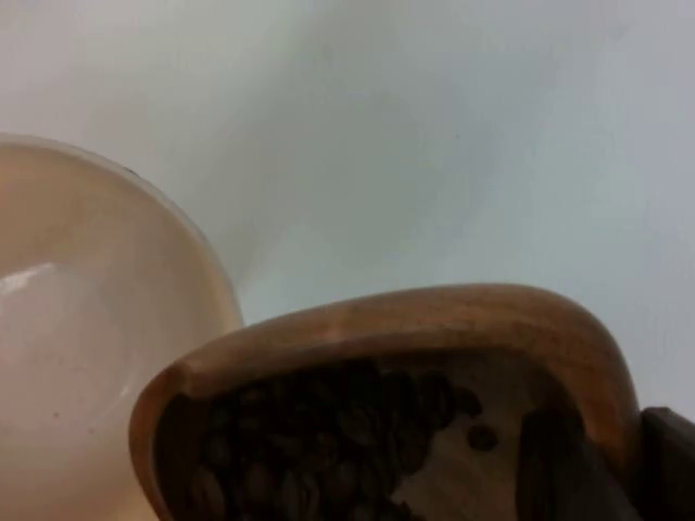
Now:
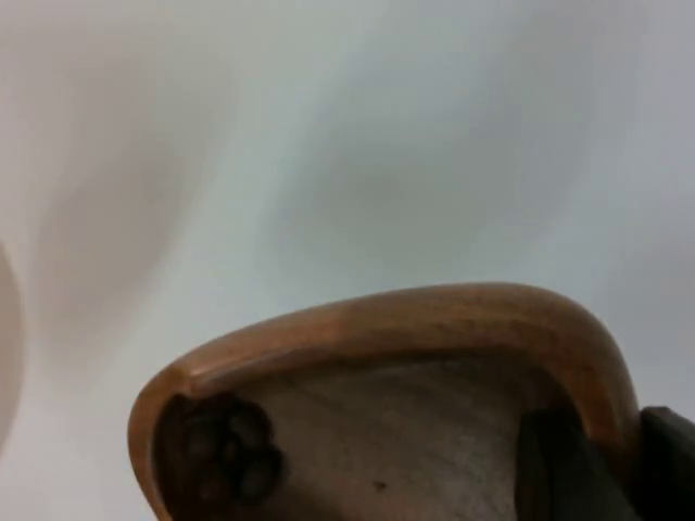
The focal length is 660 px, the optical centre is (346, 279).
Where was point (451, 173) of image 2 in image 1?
[478, 257]
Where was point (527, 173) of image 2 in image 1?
[525, 267]
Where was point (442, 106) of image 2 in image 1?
[479, 212]
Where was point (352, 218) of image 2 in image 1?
[408, 276]
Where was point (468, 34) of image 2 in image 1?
[502, 168]
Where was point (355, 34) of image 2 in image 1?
[429, 150]
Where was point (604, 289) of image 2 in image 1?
hidden
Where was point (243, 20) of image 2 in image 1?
[354, 121]
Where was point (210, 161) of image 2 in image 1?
[312, 215]
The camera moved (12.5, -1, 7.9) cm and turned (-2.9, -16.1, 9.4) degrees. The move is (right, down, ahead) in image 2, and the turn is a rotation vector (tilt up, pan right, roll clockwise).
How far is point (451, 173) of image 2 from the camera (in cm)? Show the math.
In image 1: (478, 257)
Lens distortion: small
Corrected for the turn = (478, 257) rotated by (2.9, 16.1, -9.4) degrees = (679, 179)
Shift in x = 679 - 451 = 228 px
Pixels from centre = 679 - 346 = 333 px
Depth = (focal length * move right - pixels from centre * move ahead) / shift = (660 * 12.5 - 333 * 7.9) / 228 = (8250 - 2630.7) / 228 = 5619.3 / 228 = 24.6 cm
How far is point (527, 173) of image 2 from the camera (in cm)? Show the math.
In image 1: (525, 267)
Lens distortion: small
Corrected for the turn = (525, 267) rotated by (2.9, 16.1, -9.4) degrees = (739, 180)
Shift in x = 739 - 527 = 212 px
Pixels from centre = 739 - 346 = 393 px
Depth = (focal length * move right - pixels from centre * move ahead) / shift = (660 * 12.5 - 393 * 7.9) / 212 = (8250 - 3104.7) / 212 = 5145.3 / 212 = 24.3 cm
